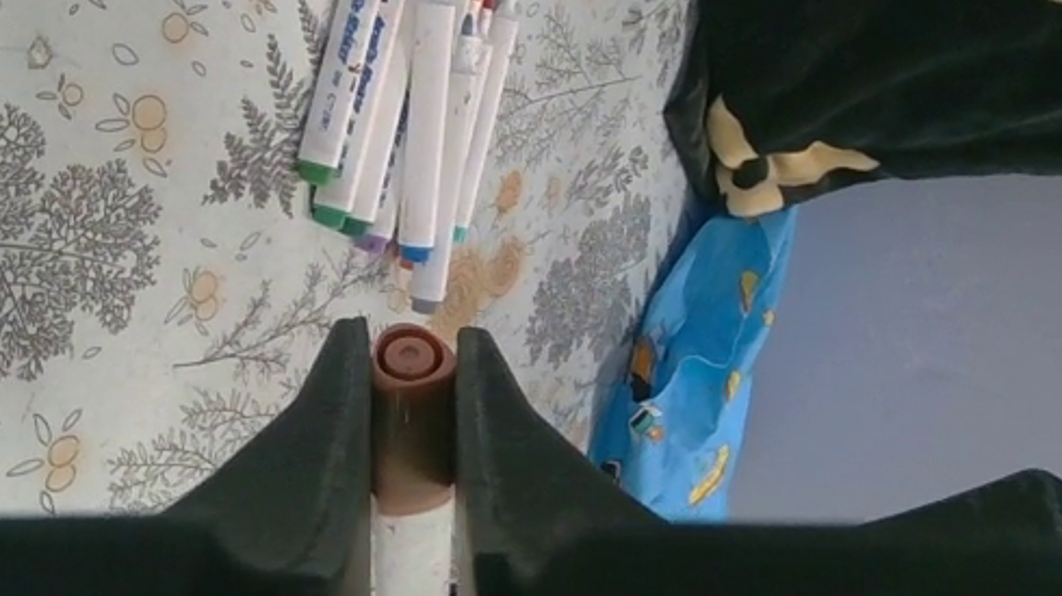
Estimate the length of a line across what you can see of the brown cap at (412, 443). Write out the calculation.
Actual size ≈ 2.6 cm
Edges: (412, 326), (412, 512)
Size in pixels = 512 - 326 = 186 px
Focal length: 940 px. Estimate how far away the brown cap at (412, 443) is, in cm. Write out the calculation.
Distance = focal length · actual size / size in pixels = 940 · 2.6 / 186 = 13.1 cm
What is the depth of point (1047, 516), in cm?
15.4
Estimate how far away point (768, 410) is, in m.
0.789
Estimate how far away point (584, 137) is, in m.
0.485
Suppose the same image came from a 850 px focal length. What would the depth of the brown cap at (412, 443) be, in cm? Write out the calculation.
Distance = focal length · actual size / size in pixels = 850 · 2.6 / 186 = 11.9 cm
